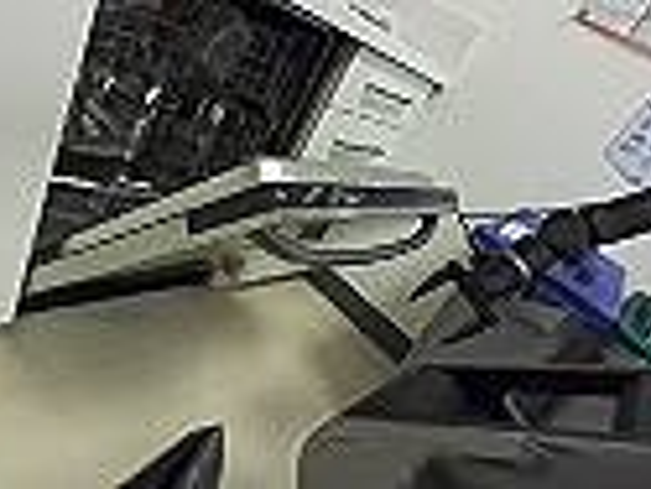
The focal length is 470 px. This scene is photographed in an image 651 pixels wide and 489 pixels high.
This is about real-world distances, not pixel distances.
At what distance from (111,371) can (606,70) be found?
147.7 cm

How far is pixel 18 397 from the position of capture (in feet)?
3.00

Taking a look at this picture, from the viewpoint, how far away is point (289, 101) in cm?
121.0

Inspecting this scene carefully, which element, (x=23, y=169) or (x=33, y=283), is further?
(x=33, y=283)

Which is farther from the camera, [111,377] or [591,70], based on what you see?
[591,70]

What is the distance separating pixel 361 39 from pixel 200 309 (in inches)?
35.36

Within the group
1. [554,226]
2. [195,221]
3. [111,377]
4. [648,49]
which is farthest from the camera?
[648,49]

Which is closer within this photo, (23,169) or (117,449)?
(23,169)

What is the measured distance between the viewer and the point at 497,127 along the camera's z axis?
1.45m

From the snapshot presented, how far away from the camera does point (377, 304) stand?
172.1cm

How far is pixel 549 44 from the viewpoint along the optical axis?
4.491ft

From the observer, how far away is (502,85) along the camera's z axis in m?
1.43

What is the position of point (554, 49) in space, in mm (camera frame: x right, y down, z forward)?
(629, -540, 1365)

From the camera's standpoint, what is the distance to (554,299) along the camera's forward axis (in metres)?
1.08

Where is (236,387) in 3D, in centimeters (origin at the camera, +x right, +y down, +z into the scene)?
(-23.6, 38.1, 124.4)

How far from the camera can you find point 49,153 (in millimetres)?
723

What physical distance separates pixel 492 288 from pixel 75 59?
0.72 meters

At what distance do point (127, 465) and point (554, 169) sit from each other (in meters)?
1.32

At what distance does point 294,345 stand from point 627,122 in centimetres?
111.8

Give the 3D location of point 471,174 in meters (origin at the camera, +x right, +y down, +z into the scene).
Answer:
(0.445, -0.217, 1.502)

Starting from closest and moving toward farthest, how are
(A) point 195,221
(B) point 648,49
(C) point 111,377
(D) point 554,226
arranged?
(A) point 195,221 → (D) point 554,226 → (C) point 111,377 → (B) point 648,49

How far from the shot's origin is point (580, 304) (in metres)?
1.06

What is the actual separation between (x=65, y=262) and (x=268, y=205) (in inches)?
21.23
